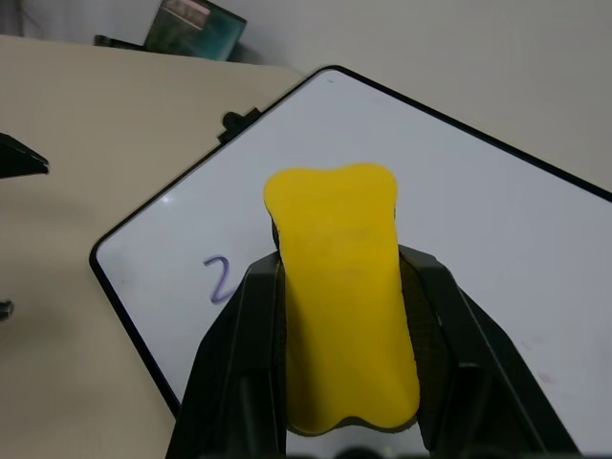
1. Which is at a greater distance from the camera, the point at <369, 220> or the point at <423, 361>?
point at <369, 220>
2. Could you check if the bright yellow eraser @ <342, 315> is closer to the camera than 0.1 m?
yep
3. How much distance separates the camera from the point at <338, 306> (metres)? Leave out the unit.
0.084
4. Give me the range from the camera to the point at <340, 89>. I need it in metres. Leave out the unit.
0.236
